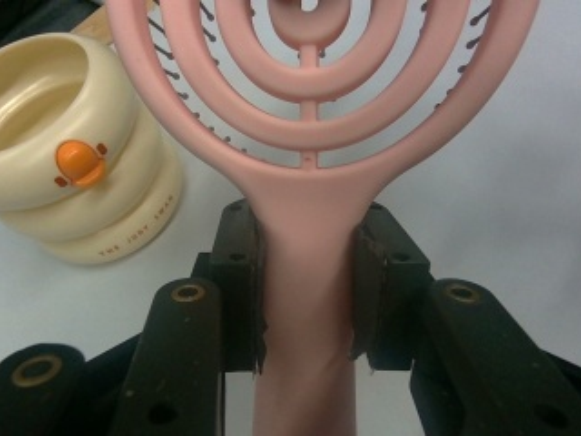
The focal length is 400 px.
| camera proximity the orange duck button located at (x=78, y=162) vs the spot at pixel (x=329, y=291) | spot at pixel (x=329, y=291) |
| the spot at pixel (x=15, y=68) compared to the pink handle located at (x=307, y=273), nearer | pink handle located at (x=307, y=273) |
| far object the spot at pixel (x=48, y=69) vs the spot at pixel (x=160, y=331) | spot at pixel (x=48, y=69) |
